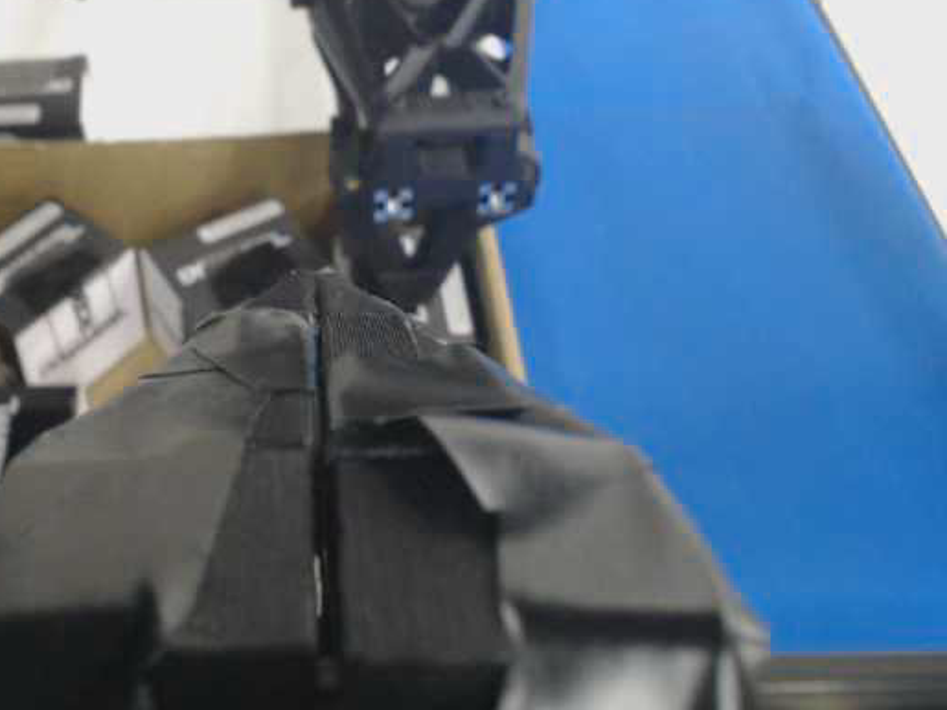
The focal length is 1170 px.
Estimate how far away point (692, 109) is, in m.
0.60
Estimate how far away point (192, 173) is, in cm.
48.8
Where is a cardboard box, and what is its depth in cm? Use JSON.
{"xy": [148, 190], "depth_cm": 49.2}
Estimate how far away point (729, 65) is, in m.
0.63
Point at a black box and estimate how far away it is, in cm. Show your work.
Pixel: (201, 273)
Opposite edges: (145, 306), (294, 225)
Span in the image = √((294 - 145)² + (306 - 225)²) = 170 px
Physical span ≈ 6.9 cm
Depth = focal length × physical span / span in the image = 1170 × 6.9 / 170 = 47.5 cm
